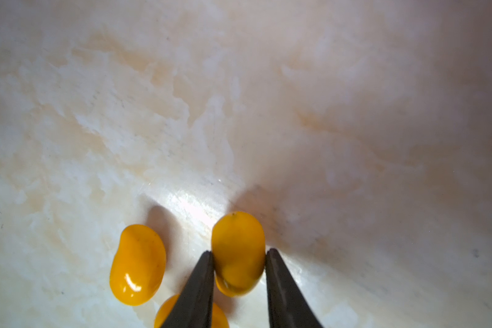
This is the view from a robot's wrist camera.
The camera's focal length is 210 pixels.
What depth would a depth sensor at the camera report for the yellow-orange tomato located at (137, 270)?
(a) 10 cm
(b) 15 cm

a

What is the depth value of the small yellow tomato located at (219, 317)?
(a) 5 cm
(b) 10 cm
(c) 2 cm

b

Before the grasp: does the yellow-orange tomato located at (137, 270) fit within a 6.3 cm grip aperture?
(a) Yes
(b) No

a

